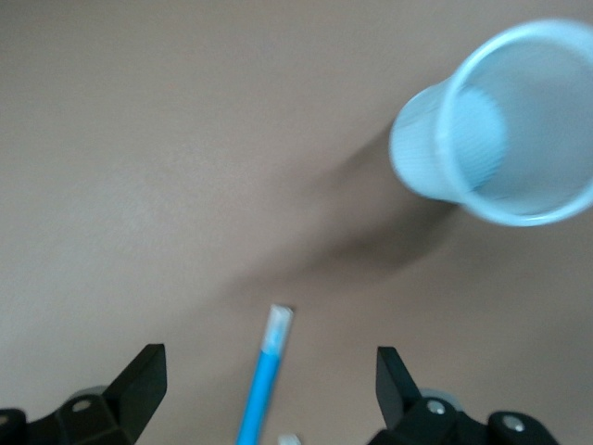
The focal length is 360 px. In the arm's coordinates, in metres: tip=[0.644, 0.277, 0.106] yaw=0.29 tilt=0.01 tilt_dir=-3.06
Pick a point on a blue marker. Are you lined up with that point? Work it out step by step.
Blue marker: pixel (281, 314)
Spot straight below the gripper: (284, 288)
Offset right in the picture: about -0.003 m
Offset up in the picture: about -0.020 m
Picture right, in the arm's axes = (cos(yaw), sin(yaw)) = (cos(0.29), sin(0.29)) = (0.958, 0.286)
Picture up, in the arm's axes = (-sin(yaw), cos(yaw)) = (-0.286, 0.958)
Move = offset right * picture right + offset up * picture up = -0.003 * (0.958, 0.286) + (-0.020) * (-0.286, 0.958) = (0.003, -0.020) m
New position = tip + move = (0.644, 0.277) + (0.003, -0.020) = (0.647, 0.257) m
Distance to move = sqrt(0.003^2 + (-0.020)^2) = 0.02022 m
Lined up (within 0.02 m)? 0.02022 >= 0.02, so no
